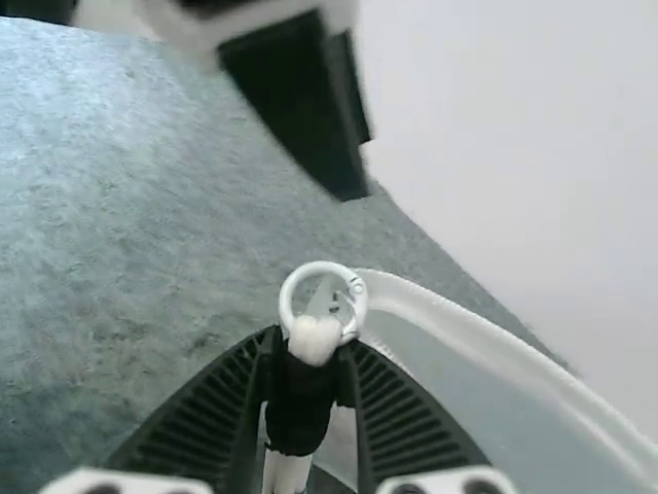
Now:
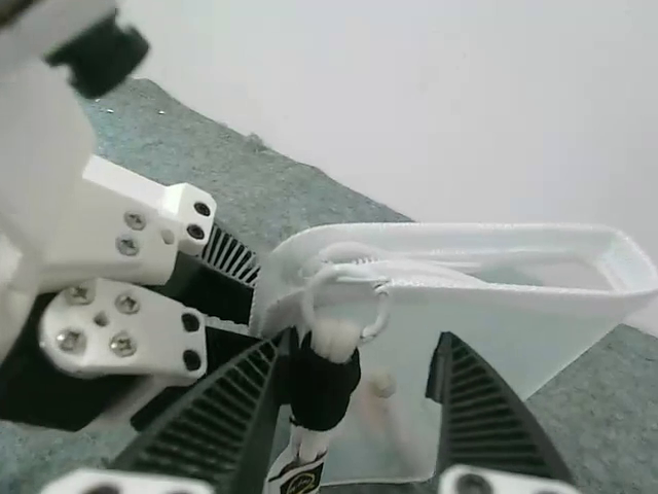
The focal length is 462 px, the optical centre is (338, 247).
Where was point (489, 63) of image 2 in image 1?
[579, 142]
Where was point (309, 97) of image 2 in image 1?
[393, 117]
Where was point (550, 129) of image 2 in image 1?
[618, 222]
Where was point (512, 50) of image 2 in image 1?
[605, 137]
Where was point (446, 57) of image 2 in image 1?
[539, 122]
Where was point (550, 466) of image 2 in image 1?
on the gripper
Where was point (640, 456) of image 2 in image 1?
out of view
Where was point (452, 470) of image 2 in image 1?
on the gripper
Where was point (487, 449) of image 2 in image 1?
on the gripper
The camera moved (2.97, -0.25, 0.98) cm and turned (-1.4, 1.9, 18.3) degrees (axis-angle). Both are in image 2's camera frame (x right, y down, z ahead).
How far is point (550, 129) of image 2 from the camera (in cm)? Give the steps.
In image 1: (618, 222)
Lens distortion: small
With the camera's turn undone = (618, 222) rotated by (1.4, -1.9, -18.3) degrees = (575, 128)
Shift in x = 575 - 550 = 25 px
Pixels from centre = 575 - 338 = 237 px
Depth = (focal length * move right - pixels from centre * move ahead) / shift = (462 * 2.97 - 237 * 0.98) / 25 = (1372.14 - 232.26) / 25 = 1139.88 / 25 = 45.6 cm
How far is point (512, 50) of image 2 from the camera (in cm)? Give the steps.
In image 1: (605, 137)
Lens distortion: small
With the camera's turn undone = (605, 137) rotated by (1.4, -1.9, -18.3) degrees = (538, 52)
Shift in x = 538 - 512 = 26 px
Pixels from centre = 538 - 338 = 200 px
Depth = (focal length * move right - pixels from centre * move ahead) / shift = (462 * 2.97 - 200 * 0.98) / 26 = (1372.14 - 196) / 26 = 1176.14 / 26 = 45.2 cm
